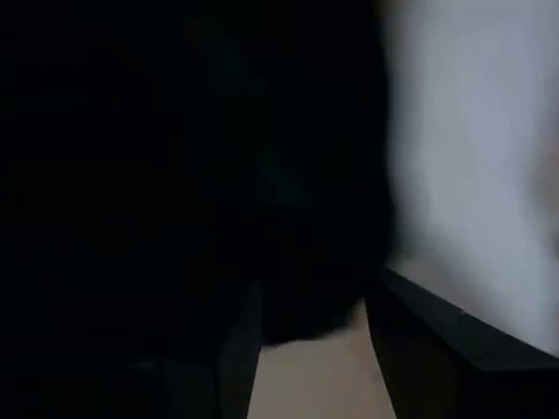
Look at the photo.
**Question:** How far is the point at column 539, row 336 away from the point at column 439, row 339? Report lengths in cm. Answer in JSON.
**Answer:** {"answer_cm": 18.8}

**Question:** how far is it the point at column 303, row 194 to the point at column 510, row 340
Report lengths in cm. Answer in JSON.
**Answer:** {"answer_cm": 8.7}

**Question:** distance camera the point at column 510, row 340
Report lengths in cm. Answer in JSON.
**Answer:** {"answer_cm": 6.2}

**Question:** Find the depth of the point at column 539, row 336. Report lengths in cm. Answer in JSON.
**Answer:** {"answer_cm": 20.5}

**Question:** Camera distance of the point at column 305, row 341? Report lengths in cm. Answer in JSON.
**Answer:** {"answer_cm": 15.1}

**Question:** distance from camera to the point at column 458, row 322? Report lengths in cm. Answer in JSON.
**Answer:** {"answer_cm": 6.9}

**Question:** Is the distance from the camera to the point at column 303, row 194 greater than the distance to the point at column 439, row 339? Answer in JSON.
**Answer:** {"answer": true}

